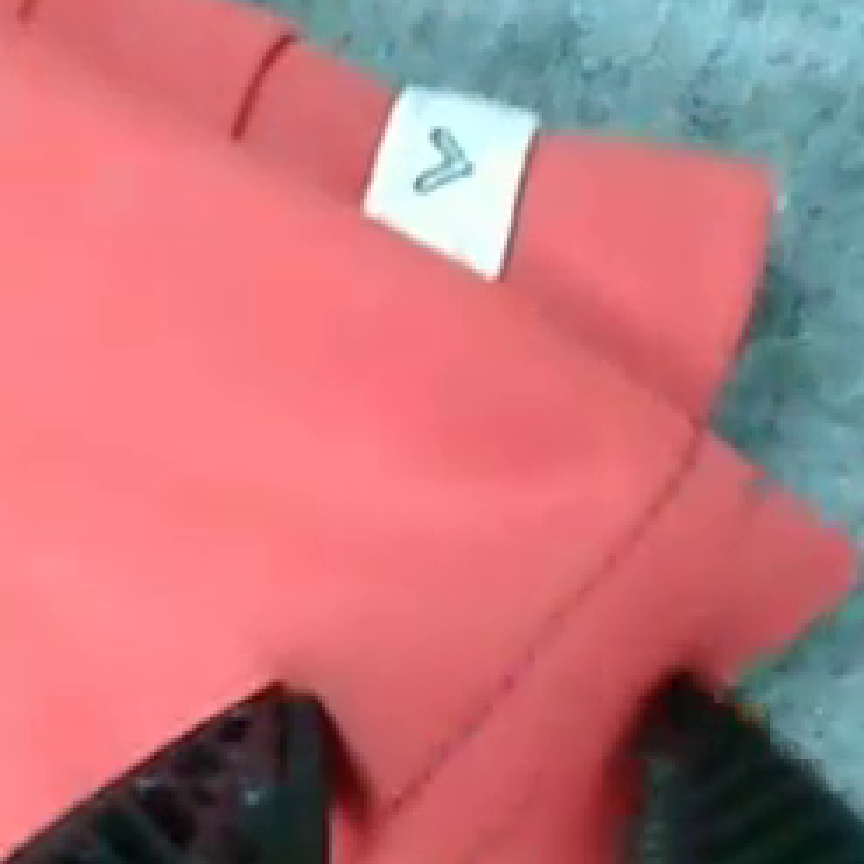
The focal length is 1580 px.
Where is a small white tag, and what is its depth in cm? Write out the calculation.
Pixel: (449, 180)
Edge pixels: (430, 245), (468, 96)
Apparent span = √((468 − 430)² + (245 − 96)²) = 154 px
Physical span ≈ 1.2 cm
Distance from the camera = focal length × physical span / apparent span = 1580 × 1.2 / 154 = 12.3 cm
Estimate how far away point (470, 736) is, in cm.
13.9
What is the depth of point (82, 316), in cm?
13.1
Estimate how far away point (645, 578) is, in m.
0.132
